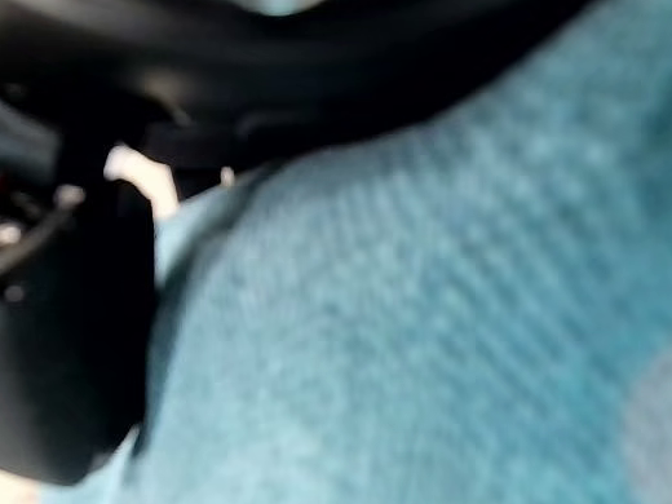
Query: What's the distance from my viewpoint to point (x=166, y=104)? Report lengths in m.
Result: 0.061 m
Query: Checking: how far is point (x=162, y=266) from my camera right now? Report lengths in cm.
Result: 8.7 cm
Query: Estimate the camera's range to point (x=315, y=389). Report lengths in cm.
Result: 6.2 cm
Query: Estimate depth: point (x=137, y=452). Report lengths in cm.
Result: 8.3 cm
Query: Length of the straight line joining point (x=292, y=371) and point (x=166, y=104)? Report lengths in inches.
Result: 2.1 in
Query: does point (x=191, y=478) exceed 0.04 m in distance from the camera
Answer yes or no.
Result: Yes
